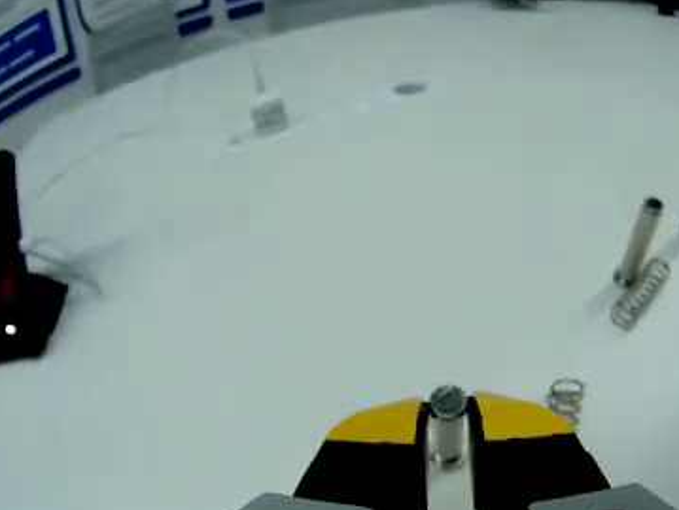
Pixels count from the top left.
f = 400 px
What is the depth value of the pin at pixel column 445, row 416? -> 4.5 inches
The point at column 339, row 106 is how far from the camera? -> 17.1 inches
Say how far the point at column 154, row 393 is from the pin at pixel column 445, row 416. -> 6.5 inches
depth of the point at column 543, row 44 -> 21.8 inches
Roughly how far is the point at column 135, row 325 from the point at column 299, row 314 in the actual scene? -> 4.6 inches
